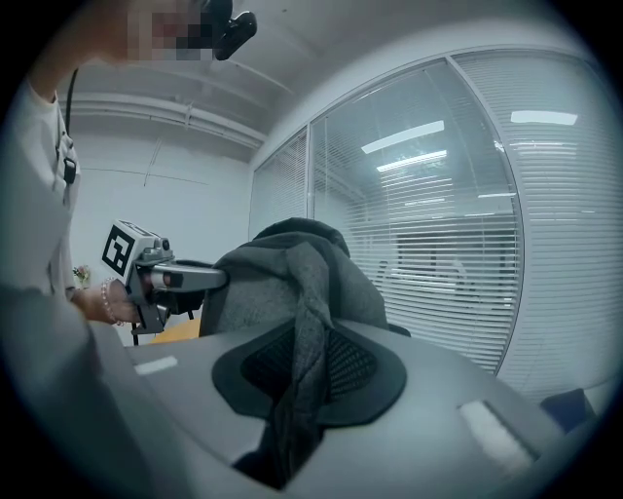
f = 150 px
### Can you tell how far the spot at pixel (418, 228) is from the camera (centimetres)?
50.3 centimetres

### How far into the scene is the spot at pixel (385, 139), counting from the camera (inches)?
23.1 inches

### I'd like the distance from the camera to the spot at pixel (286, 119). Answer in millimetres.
1257 millimetres

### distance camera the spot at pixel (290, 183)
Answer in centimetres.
111.7 centimetres

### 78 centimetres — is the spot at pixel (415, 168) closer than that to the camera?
yep

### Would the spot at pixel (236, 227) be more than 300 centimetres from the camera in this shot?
nope

